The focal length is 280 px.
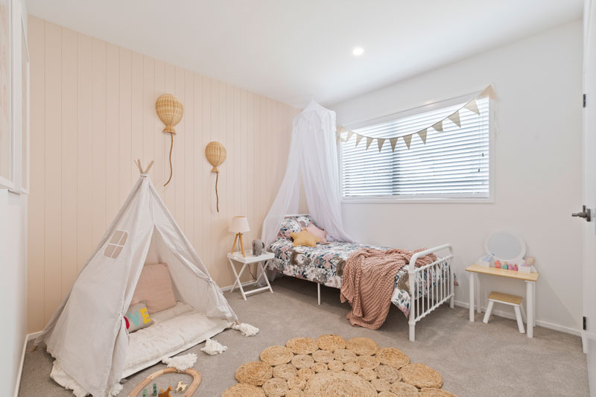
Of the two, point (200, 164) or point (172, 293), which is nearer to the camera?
point (172, 293)

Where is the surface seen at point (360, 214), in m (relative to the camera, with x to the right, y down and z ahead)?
(0.94, 0.25, 4.27)

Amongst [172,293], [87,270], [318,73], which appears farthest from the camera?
[318,73]

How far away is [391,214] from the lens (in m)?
3.88

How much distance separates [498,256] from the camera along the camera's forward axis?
294 cm

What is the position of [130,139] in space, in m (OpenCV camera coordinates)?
(-1.78, -0.62, 3.01)

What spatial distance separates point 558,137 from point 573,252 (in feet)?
3.49

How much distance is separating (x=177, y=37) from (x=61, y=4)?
893 mm

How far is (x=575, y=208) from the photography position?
2.55 m

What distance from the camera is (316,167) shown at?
4105 mm

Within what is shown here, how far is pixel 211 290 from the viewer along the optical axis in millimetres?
2662

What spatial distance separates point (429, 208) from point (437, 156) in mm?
638

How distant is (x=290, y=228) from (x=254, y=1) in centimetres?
270

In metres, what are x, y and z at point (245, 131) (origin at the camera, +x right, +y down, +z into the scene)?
(-0.76, -0.97, 4.09)

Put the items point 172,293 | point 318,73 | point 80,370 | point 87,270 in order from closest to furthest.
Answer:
point 80,370 → point 87,270 → point 172,293 → point 318,73

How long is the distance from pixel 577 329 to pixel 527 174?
4.75ft

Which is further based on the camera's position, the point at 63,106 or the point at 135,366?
the point at 63,106

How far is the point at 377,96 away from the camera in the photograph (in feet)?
13.5

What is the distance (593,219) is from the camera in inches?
51.2

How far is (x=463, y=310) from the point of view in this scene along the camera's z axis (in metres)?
3.10

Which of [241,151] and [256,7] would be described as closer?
[256,7]

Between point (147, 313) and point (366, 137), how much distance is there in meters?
3.49

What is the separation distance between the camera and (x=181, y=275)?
290 centimetres
